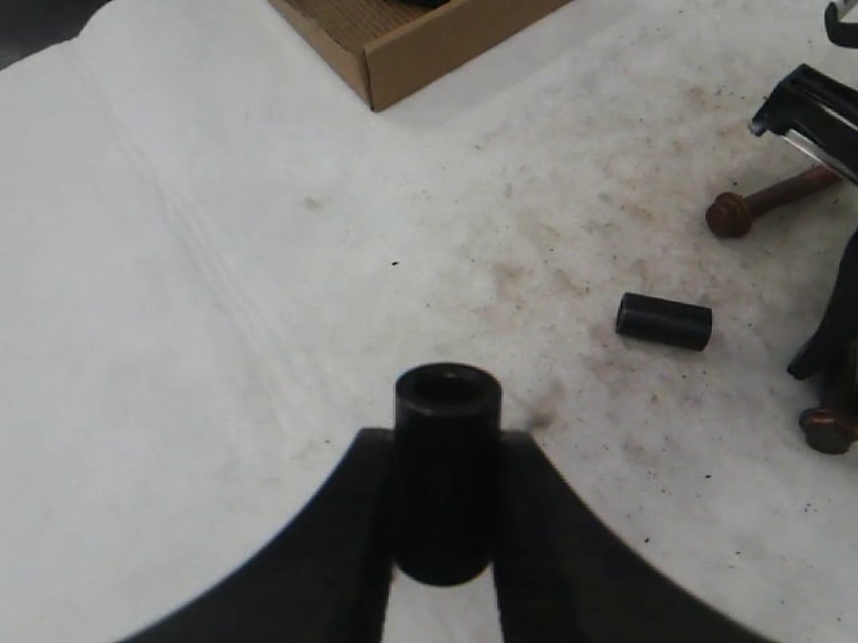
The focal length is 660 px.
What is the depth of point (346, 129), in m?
0.34
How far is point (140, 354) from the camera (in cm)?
28.6
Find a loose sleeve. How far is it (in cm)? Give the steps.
Position in the image: (662, 322)
Opposite edges: (660, 343), (668, 301)
Apparent size = √((668 − 660)² + (343 − 301)²) = 43 px
Physical size ≈ 1.7 cm
Depth = focal length × physical size / apparent size = 660 × 1.7 / 43 = 26.1 cm
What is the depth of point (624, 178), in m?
0.31
